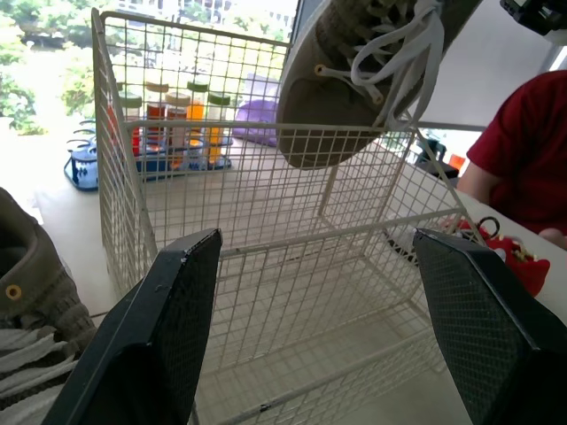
(1) Which is at less depth: the spot at pixel (x=521, y=270) or the spot at pixel (x=493, y=182)?
[A] the spot at pixel (x=521, y=270) [B] the spot at pixel (x=493, y=182)
Solution: A
(2) Distance of the spot at pixel (x=25, y=234) from the lens?
[A] 9.2 in [B] 4.9 in
Solution: A
(3) For the spot at pixel (x=248, y=381) and the spot at pixel (x=454, y=352), which is farther from the camera?
[A] the spot at pixel (x=248, y=381) [B] the spot at pixel (x=454, y=352)
Solution: A
(4) Tell me which of the spot at pixel (x=470, y=247) and the spot at pixel (x=103, y=283) sits nearer to the lens.
[A] the spot at pixel (x=103, y=283) [B] the spot at pixel (x=470, y=247)
Solution: B
